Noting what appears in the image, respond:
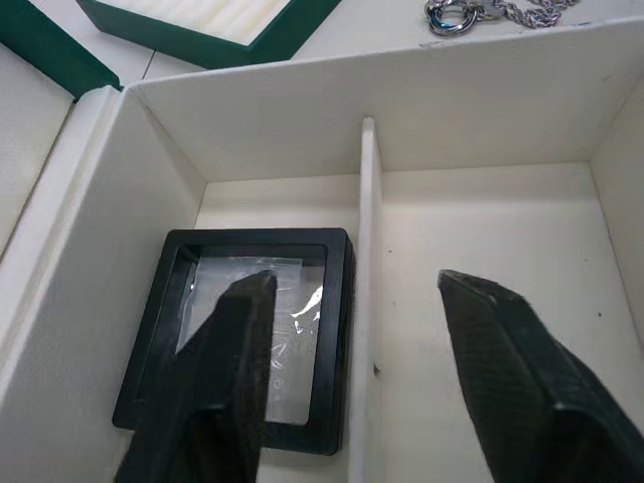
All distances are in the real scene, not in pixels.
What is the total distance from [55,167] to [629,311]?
7.36 inches

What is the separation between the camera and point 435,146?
14.3cm

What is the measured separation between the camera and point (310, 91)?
0.414ft

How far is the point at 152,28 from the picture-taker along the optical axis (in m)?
0.22

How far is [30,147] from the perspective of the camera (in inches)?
5.02

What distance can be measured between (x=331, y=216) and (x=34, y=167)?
0.10 metres

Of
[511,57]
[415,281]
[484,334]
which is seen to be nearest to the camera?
[484,334]

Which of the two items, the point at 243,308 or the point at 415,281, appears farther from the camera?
the point at 415,281

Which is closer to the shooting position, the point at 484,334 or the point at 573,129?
the point at 484,334

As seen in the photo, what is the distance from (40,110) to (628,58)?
0.18 metres

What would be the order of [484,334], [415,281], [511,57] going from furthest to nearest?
[415,281] > [511,57] > [484,334]

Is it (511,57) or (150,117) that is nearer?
(511,57)

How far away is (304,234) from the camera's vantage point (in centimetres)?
13.3

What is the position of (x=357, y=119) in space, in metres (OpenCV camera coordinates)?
(0.012, -0.040, 0.135)

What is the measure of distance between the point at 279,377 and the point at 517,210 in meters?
0.10

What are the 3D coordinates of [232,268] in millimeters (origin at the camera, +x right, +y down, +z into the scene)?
(-33, 11, 149)

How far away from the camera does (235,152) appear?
0.15 metres

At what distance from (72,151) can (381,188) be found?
10.7 cm

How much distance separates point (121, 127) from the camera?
0.13 m

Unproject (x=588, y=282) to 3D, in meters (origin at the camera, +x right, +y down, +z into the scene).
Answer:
(0.085, 0.014, 0.126)

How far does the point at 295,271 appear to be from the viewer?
0.464 feet

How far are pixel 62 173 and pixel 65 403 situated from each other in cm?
6.9

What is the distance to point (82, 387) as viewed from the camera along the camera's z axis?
11.2cm
